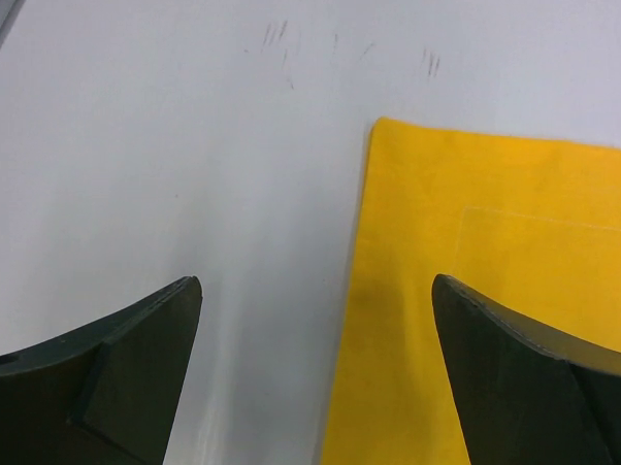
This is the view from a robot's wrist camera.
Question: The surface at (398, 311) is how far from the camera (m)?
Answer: About 0.176 metres

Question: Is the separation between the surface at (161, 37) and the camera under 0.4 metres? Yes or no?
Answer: Yes

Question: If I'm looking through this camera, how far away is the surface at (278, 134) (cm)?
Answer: About 21.1 centimetres

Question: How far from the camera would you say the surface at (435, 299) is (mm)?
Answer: About 146 millimetres

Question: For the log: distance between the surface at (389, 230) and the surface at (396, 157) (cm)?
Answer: About 3.9 centimetres

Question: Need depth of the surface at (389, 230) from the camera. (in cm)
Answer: About 18.8 centimetres

